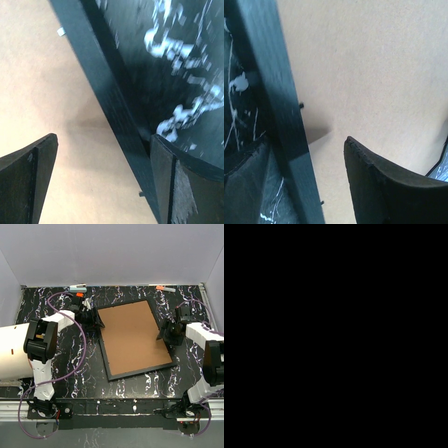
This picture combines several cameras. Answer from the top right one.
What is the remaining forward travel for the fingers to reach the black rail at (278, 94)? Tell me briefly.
The black rail at (278, 94): 0.5 cm.
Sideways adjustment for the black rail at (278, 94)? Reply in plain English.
1.6 cm to the left to line up with the black rail at (278, 94).
